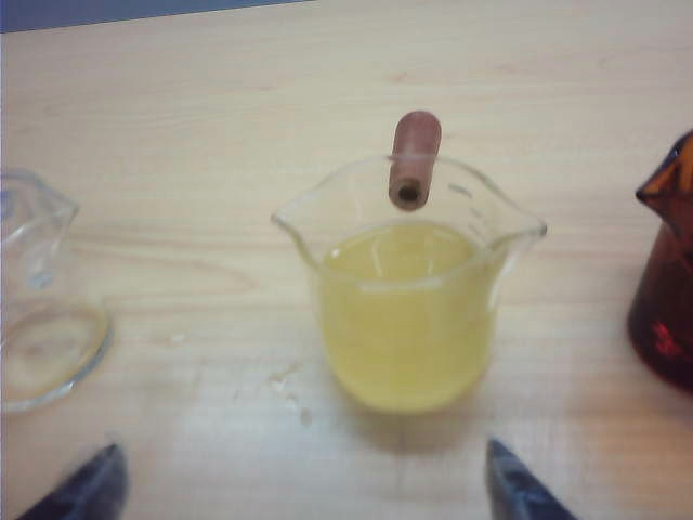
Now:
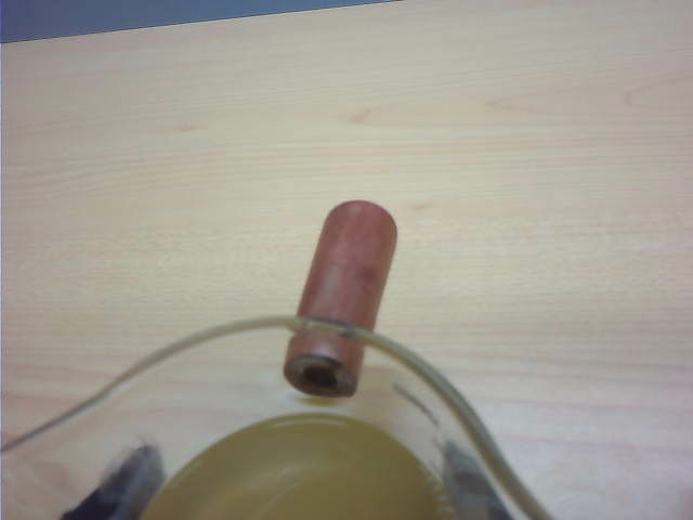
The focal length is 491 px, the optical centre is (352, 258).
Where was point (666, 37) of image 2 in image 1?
[637, 19]
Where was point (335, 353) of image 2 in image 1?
[416, 175]
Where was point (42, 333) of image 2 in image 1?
[199, 212]
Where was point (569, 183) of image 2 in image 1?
[554, 120]
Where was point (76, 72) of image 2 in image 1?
[158, 47]
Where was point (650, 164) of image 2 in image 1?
[612, 107]
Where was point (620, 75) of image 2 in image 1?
[598, 47]
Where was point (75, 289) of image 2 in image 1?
[213, 188]
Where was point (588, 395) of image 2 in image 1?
[558, 231]
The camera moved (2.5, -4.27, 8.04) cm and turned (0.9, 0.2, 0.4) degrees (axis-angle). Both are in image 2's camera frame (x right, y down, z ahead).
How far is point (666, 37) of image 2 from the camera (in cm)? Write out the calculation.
Match in image 1: (637, 19)
Lens distortion: small
Corrected for the turn = (637, 19) rotated by (-0.9, -0.2, -0.4) degrees = (631, 27)
Disparity in x = 631 - 666 = -35 px
Pixels from centre = 631 - 352 = 279 px
Depth = (focal length * move right - pixels from centre * move ahead) / disparity = (491 * 2.5 - 279 * 8.04) / (-35) = (1227.5 - 2243.16) / (-35) = -1015.66 / (-35) = 29.0 cm
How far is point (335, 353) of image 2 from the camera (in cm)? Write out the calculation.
Match in image 1: (416, 175)
Lens distortion: small
Corrected for the turn = (416, 175) rotated by (-0.9, -0.2, -0.4) degrees = (414, 183)
Disparity in y = 183 - 353 = -170 px
Pixels from centre = 183 - 258 = -75 px
Depth = (focal length * move down - pixels from centre * move ahead) / disparity = (491 * (-4.27) - (-75) * 8.04) / (-170) = (-2096.57 - (-603)) / (-170) = -1493.57 / (-170) = 8.8 cm
